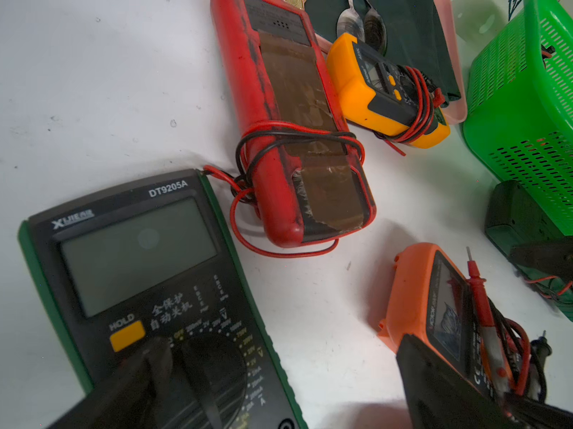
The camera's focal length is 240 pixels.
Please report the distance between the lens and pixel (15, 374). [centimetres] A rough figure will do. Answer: 11 centimeters
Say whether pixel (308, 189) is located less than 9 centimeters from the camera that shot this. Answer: no
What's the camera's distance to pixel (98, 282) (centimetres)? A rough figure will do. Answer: 11 centimeters
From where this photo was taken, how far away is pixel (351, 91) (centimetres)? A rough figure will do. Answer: 19 centimeters
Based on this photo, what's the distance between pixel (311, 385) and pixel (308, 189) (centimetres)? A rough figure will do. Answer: 12 centimeters
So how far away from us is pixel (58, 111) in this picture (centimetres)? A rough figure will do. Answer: 14 centimeters
